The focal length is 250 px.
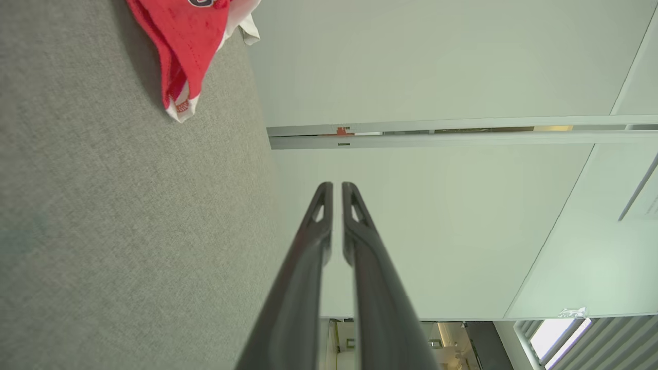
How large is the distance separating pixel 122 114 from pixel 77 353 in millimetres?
137

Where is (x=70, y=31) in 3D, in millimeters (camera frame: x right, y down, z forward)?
(-134, -74, 120)

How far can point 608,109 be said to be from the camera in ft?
2.184

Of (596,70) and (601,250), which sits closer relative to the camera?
(596,70)

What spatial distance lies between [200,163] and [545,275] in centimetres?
145.9

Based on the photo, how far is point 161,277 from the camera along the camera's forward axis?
18.0 cm

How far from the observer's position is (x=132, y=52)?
0.158m

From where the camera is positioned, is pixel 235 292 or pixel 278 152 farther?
pixel 278 152

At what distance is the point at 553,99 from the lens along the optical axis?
66.0cm

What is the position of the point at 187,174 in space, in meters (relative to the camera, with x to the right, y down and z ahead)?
(-0.120, -0.001, 0.208)

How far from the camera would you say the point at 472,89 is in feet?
2.134

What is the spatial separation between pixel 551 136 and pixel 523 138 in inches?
3.31

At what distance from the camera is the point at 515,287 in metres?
1.090

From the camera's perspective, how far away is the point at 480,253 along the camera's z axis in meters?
0.984

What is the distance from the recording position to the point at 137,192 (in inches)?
6.34

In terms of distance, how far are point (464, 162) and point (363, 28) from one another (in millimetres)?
493

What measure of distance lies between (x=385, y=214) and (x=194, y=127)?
770 mm

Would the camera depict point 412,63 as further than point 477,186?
No

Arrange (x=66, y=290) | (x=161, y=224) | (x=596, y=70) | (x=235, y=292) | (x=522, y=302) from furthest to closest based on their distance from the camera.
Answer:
(x=522, y=302)
(x=596, y=70)
(x=235, y=292)
(x=161, y=224)
(x=66, y=290)

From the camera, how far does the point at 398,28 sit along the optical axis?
1.922 feet

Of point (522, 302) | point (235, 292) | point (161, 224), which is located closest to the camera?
point (161, 224)

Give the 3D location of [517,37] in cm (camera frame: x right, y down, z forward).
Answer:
(45.0, -33.0, 58.2)

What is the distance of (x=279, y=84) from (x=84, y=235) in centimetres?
61.1
